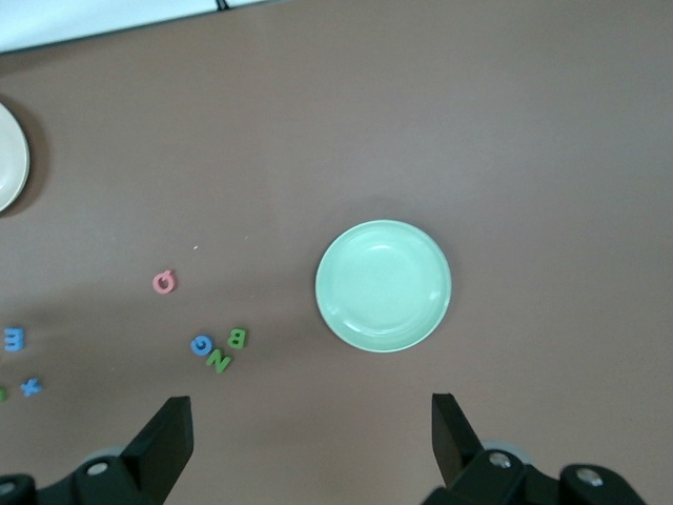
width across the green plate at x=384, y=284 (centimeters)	20
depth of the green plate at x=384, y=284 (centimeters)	62
